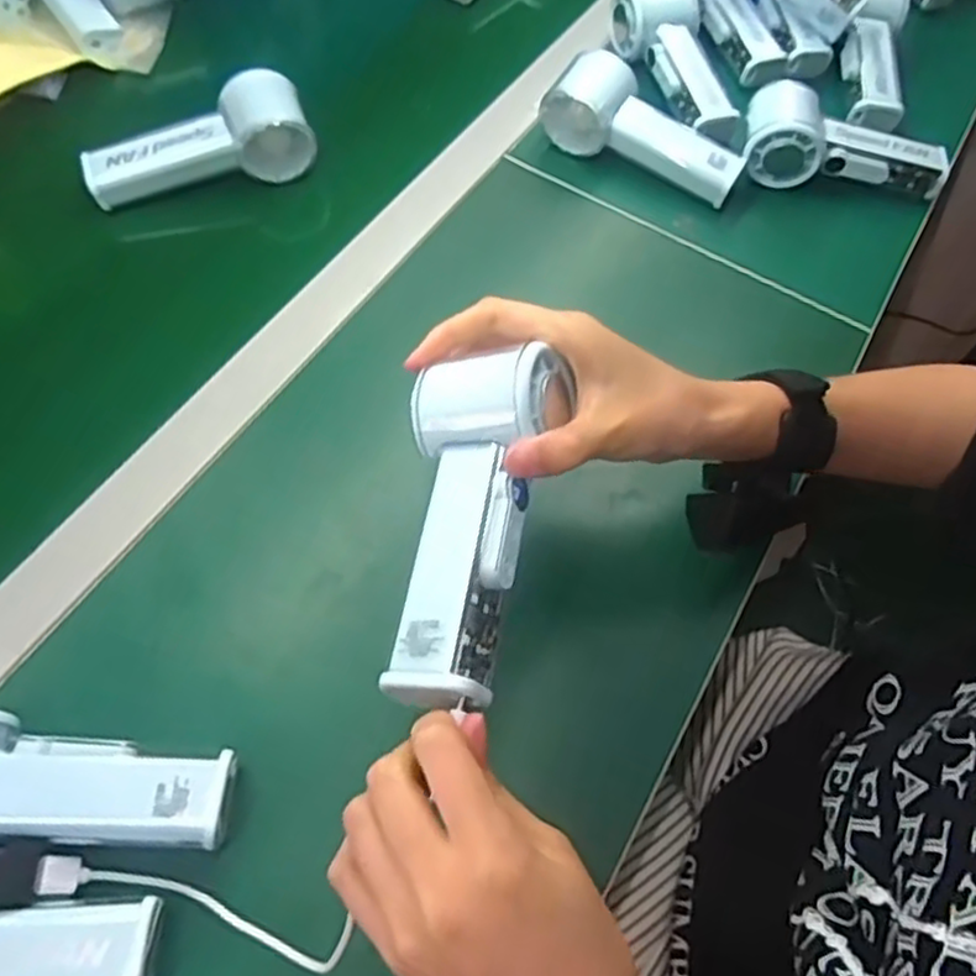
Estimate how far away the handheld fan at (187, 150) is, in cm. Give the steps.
Edge pixels: (92, 196), (304, 111)
Real size ≈ 15.9 cm
Apparent size = √((304 - 92)² + (196 - 111)²) = 228 px
Focal length ≈ 820 px
Distance from the camera = focal length × real size / apparent size = 820 × 15.9 / 228 = 57.2 cm
